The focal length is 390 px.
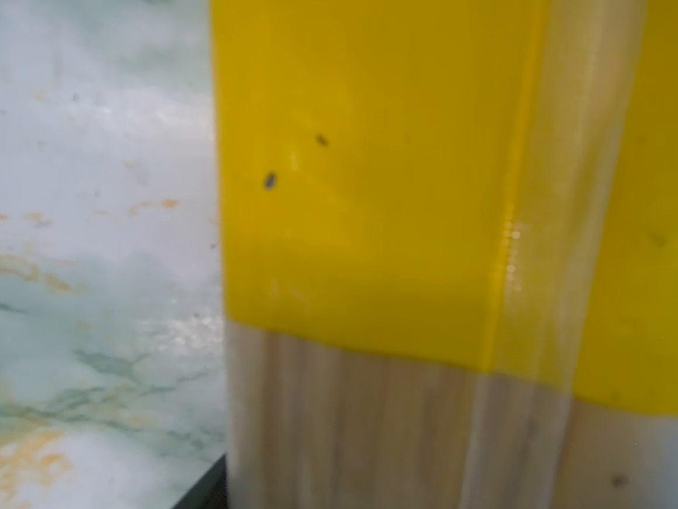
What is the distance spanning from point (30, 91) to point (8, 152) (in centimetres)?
1.2

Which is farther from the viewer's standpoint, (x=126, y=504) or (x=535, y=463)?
(x=126, y=504)

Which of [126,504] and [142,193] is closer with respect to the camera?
[142,193]

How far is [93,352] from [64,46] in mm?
57

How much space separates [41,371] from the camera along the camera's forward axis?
0.096 meters

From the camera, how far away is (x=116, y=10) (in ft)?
0.242

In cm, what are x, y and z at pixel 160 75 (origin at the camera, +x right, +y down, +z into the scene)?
(-3.2, -3.1, 7.6)

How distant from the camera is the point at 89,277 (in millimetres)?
88

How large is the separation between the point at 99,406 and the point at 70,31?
0.072m

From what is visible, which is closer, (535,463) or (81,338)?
(535,463)

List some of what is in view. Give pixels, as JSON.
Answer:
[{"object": "yellow package", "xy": [381, 115]}]

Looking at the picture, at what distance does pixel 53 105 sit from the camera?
0.080m

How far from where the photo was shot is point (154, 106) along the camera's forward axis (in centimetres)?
7.8

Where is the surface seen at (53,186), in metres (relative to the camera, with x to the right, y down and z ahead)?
(-0.055, -0.013, 0.084)

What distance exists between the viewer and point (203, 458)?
9.7 centimetres

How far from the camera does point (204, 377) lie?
0.301 ft

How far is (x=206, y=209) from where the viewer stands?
0.082 m
